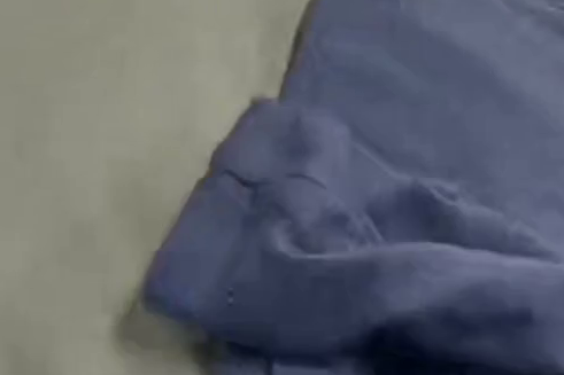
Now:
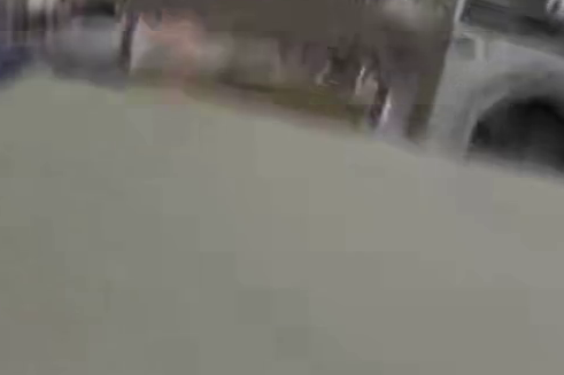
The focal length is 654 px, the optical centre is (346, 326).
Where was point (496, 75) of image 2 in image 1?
out of view
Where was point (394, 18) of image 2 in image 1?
out of view
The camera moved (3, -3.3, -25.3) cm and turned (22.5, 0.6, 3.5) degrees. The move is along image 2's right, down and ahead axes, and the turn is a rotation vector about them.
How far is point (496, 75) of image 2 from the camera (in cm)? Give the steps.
In image 1: out of view, so can't triangulate
Depth by eye ≈ 153.0 cm
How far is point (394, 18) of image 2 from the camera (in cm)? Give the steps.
In image 1: out of view, so can't triangulate
Depth by eye ≈ 152.9 cm
